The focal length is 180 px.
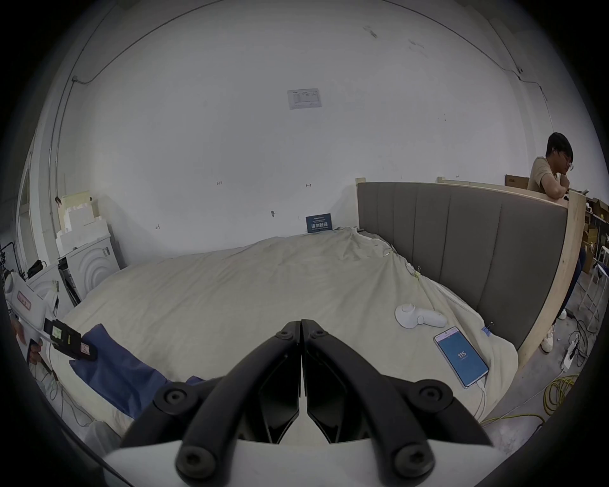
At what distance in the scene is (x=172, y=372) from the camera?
0.29 meters

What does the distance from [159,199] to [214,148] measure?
0.60 meters

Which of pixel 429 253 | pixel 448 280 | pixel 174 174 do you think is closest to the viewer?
pixel 448 280

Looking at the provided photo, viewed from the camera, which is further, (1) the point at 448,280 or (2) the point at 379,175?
(2) the point at 379,175

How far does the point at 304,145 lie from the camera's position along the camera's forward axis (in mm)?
1092

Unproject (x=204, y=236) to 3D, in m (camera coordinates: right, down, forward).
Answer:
(-0.741, -0.056, 1.208)

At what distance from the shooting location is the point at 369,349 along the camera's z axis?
0.33 metres

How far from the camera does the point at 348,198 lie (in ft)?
4.04

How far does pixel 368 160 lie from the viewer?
1158 millimetres

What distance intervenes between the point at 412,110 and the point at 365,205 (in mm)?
1024

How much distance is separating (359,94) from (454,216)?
1.21m

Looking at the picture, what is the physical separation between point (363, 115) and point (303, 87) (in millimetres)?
477

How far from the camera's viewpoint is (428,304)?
391 millimetres

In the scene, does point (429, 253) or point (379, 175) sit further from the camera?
point (379, 175)

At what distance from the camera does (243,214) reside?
119.6cm

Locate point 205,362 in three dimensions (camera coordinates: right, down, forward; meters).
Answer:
(-0.240, 0.287, 0.330)

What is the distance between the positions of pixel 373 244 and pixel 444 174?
4.020ft

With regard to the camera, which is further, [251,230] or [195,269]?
[251,230]

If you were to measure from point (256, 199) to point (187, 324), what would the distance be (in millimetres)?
910

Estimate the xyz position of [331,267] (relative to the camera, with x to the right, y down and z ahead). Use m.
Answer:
(0.102, 0.092, 0.685)

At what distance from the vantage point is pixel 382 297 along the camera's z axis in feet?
1.51

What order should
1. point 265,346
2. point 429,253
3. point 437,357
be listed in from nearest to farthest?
point 265,346 → point 437,357 → point 429,253

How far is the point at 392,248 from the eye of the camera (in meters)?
0.69
